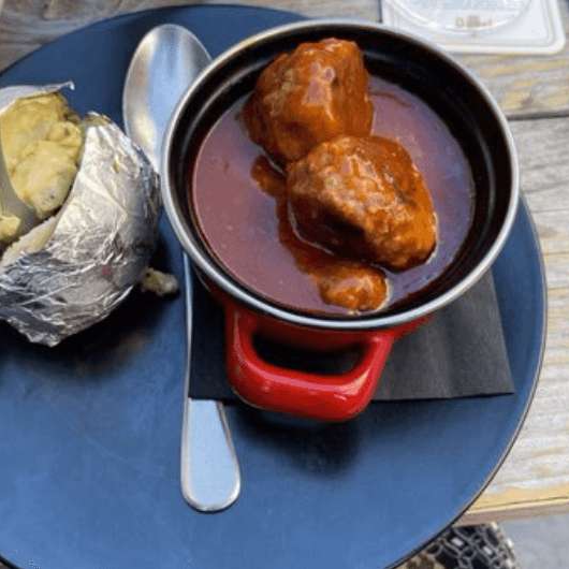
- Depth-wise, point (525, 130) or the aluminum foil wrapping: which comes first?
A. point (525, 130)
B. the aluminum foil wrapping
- B. the aluminum foil wrapping
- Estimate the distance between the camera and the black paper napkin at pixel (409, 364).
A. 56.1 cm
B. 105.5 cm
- A. 56.1 cm
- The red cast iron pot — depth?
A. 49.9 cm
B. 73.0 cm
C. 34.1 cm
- A. 49.9 cm
